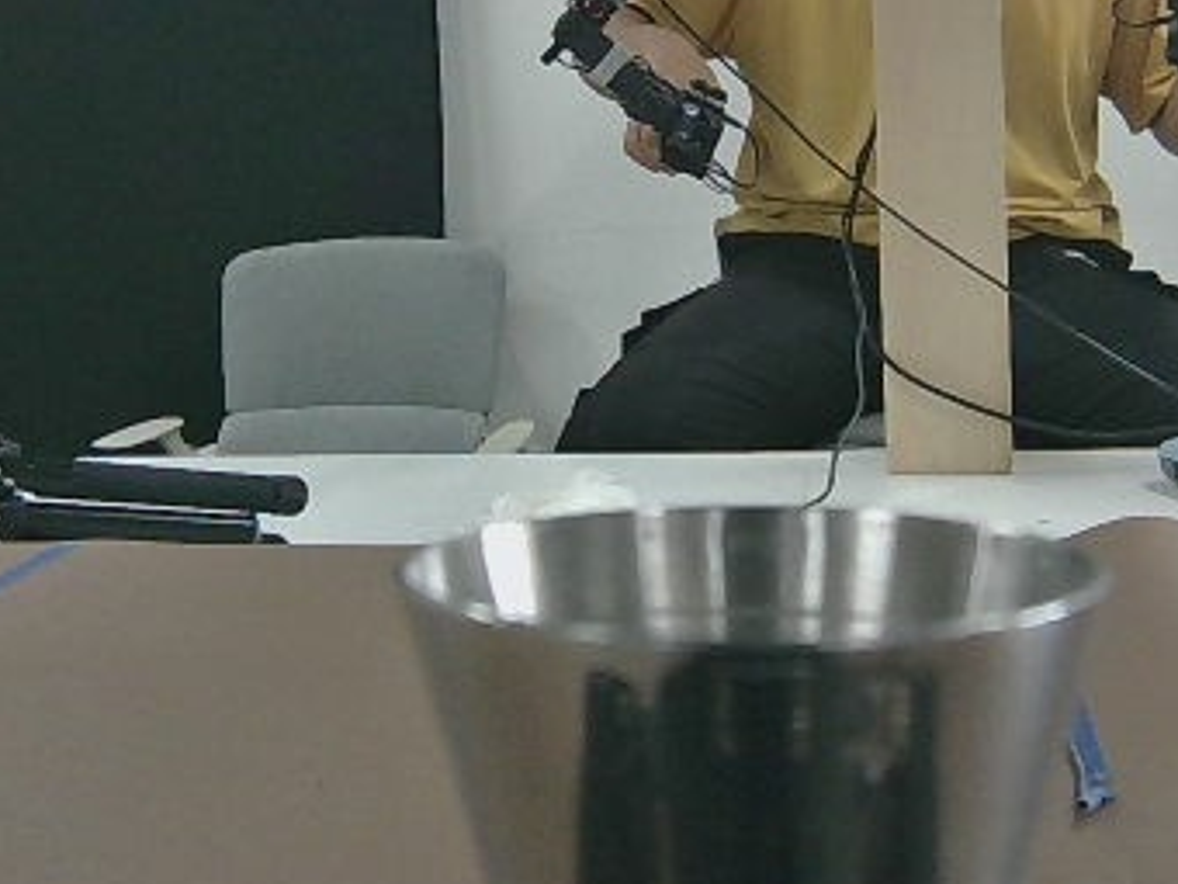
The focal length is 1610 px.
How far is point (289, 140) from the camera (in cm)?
249.8
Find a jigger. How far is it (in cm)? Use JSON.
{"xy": [663, 774], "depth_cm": 20.5}
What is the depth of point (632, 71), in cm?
143.1
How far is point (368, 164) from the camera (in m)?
2.486
